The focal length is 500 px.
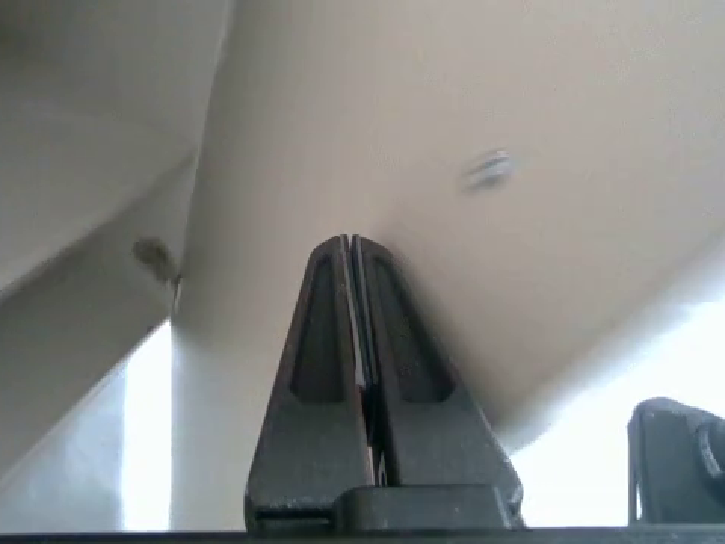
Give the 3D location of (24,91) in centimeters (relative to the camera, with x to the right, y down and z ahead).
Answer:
(-32.8, -17.6, 44.8)

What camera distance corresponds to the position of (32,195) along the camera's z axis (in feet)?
1.225

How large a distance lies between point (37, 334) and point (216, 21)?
0.432 meters

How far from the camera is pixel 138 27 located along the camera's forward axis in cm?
40.7

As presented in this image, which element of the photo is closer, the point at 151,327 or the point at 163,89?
the point at 163,89

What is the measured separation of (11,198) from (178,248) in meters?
0.206

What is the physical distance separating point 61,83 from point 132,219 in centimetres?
15.5

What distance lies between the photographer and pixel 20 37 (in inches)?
17.88

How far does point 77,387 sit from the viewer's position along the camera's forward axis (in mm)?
547

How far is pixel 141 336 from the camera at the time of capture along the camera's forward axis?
24.58 inches

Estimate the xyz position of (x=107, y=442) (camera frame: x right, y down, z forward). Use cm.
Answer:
(-34.7, 23.2, 63.6)

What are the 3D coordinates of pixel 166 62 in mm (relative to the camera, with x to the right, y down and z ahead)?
(-171, -183, 417)

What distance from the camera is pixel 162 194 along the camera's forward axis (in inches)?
19.99

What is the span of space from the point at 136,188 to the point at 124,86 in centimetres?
10.4

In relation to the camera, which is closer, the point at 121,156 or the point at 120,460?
the point at 121,156

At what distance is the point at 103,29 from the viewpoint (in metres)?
0.419

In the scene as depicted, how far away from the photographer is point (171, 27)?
1.301 feet

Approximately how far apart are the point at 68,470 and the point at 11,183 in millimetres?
406

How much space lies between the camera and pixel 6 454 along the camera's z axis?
0.470m

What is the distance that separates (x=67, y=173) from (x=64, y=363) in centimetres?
26.8

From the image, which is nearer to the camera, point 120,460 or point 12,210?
point 12,210
